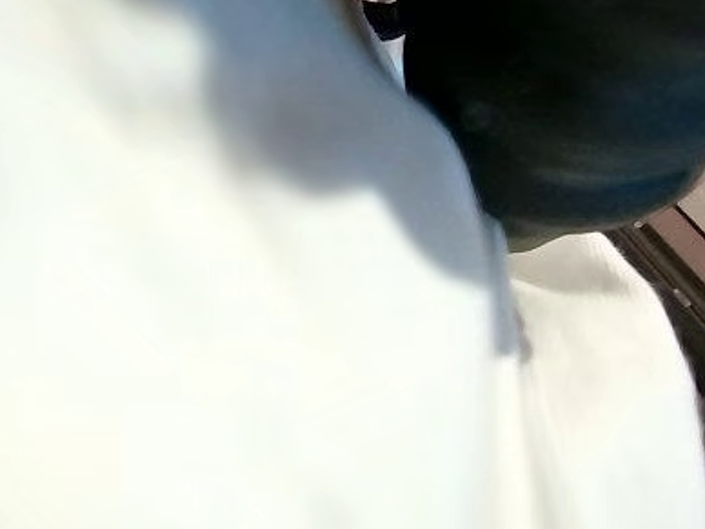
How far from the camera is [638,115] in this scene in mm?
71

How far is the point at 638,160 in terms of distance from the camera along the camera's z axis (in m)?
0.075

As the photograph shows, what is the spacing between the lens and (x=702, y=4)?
0.191 feet

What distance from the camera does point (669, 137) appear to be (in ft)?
0.240

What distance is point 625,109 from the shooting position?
7.0 cm

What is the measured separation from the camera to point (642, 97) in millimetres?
69

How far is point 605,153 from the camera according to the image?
75mm
